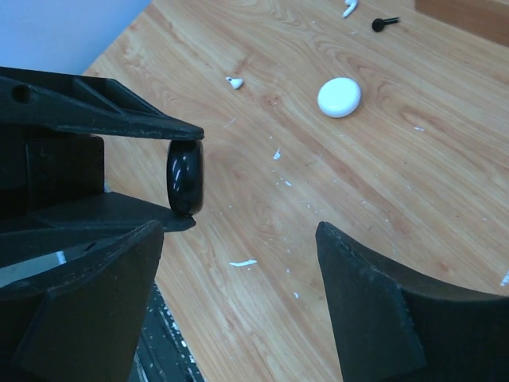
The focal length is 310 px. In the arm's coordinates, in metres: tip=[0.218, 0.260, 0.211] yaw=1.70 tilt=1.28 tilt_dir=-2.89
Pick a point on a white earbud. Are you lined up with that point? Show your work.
White earbud: pixel (235, 83)
Going straight down, the gripper lands at: (320, 276)
Offset right in the image ~ -0.097 m
Offset up in the image ~ 0.271 m
Image right, in the arm's axes = (cos(yaw), sin(yaw)) = (cos(1.70), sin(1.70)) = (-0.129, 0.992)
Image up, in the arm's axes = (-sin(yaw), cos(yaw)) = (-0.992, -0.129)
Move = offset right * image right + offset up * image up = -0.097 * (-0.129, 0.992) + 0.271 * (-0.992, -0.129) = (-0.256, -0.131) m
New position = tip + move = (0.218, 0.260) + (-0.256, -0.131) = (-0.038, 0.129) m
Distance to move = sqrt((-0.256)**2 + (-0.131)**2) = 0.288 m
Lined up (within 0.02 m)? 0.288 >= 0.02, so no
